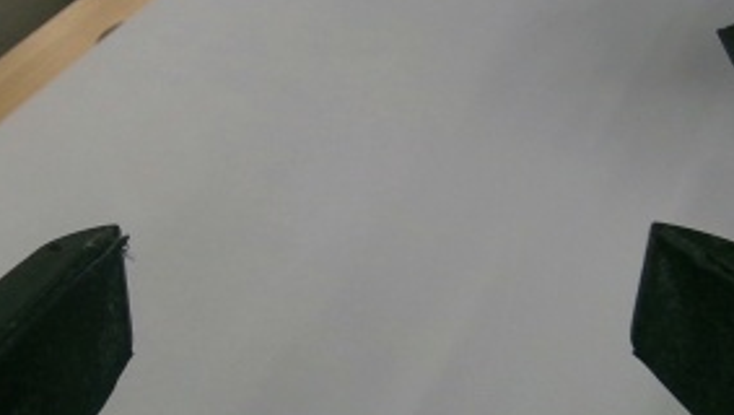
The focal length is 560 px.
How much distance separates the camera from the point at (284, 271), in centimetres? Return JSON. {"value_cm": 26.0}
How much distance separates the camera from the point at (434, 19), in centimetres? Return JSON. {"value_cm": 35.6}
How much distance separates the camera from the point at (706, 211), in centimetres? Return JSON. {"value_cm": 26.1}
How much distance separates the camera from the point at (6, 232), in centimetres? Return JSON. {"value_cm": 28.7}
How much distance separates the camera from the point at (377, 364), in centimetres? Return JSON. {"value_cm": 23.2}
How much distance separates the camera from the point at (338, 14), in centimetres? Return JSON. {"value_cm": 36.8}
